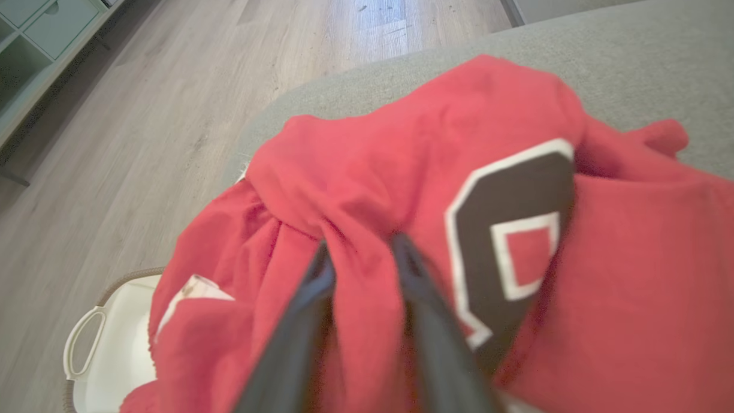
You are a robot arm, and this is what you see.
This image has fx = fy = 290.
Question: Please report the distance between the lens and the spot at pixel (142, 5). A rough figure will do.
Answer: 70 inches

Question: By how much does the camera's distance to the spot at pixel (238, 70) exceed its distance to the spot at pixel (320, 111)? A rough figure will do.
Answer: 32 inches

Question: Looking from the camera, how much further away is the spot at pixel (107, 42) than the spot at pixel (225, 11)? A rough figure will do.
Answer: 10 inches

